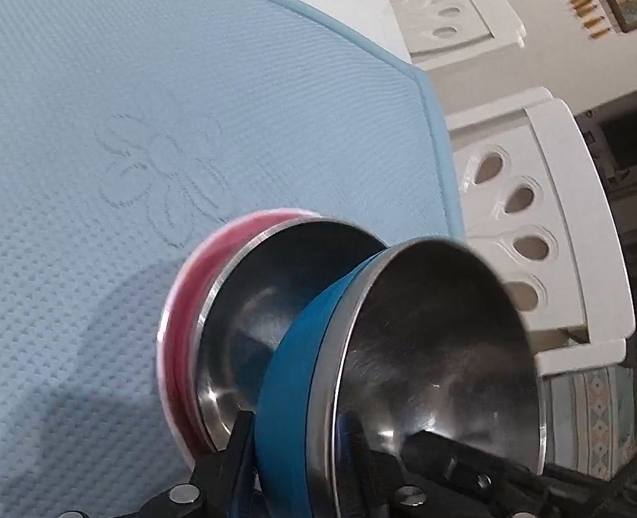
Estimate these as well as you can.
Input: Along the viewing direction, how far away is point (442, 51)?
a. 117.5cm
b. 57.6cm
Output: b
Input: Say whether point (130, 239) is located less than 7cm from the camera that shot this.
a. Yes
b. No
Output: b
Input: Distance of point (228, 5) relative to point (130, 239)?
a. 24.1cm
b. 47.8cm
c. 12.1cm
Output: a
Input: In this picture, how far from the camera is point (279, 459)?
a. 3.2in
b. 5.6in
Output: a
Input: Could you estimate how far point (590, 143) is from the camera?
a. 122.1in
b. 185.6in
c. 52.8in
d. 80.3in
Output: a
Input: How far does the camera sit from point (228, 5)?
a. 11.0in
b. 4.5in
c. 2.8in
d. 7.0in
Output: a
